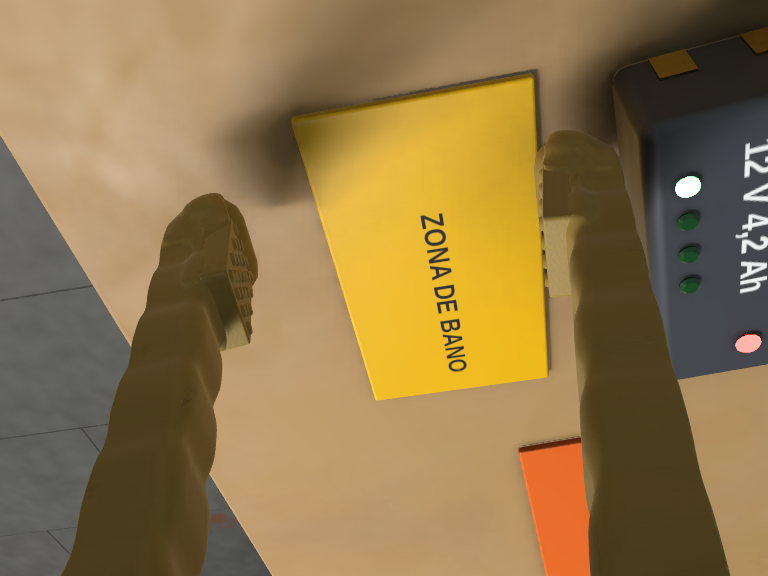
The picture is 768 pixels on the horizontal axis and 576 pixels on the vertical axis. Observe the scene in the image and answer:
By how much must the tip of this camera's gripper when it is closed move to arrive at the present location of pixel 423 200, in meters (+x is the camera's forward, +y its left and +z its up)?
(0.017, -0.009, 0.005)

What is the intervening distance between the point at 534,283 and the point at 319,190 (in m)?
0.071

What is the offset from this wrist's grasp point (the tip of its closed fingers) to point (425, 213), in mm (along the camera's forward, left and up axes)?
(20, -10, 2)

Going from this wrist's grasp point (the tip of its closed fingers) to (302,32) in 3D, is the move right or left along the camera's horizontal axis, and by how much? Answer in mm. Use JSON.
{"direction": "left", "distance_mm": 20}

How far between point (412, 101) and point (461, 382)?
0.105m

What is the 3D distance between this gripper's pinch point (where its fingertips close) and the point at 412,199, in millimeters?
19

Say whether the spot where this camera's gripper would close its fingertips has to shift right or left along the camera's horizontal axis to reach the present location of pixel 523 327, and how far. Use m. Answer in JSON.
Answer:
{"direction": "right", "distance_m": 0.042}

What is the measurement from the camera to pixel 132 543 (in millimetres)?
82

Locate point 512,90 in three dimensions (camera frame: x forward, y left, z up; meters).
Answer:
(0.169, -0.031, 0.047)

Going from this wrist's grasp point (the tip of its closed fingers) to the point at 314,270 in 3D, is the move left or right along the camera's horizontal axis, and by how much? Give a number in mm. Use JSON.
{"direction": "left", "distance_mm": 22}

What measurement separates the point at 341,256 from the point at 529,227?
0.176 ft

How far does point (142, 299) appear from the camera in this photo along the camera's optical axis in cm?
21.5

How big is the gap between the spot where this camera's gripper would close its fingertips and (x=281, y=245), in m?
0.044

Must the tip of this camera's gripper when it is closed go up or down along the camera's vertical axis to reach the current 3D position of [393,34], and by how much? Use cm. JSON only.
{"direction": "up", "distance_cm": 4.0}

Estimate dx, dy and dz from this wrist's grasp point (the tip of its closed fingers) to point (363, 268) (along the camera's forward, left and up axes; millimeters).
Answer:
(33, 8, -13)

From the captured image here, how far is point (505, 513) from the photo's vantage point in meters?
0.301

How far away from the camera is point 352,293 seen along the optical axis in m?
0.212

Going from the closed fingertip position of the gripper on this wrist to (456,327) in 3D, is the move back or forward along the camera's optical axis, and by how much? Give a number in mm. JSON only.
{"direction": "forward", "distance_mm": 49}

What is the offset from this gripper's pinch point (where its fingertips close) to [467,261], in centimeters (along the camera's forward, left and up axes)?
(3.2, -2.3, -1.1)

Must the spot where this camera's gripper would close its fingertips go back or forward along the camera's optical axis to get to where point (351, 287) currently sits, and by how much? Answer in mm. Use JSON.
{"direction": "forward", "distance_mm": 37}
